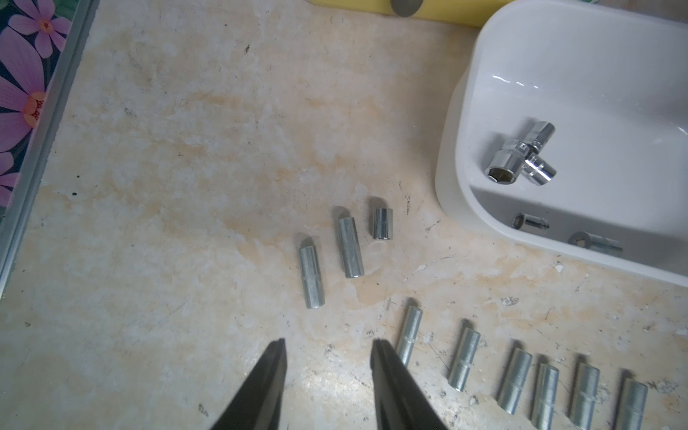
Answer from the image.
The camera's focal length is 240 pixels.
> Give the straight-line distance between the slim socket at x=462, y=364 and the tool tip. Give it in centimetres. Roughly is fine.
roughly 16 centimetres
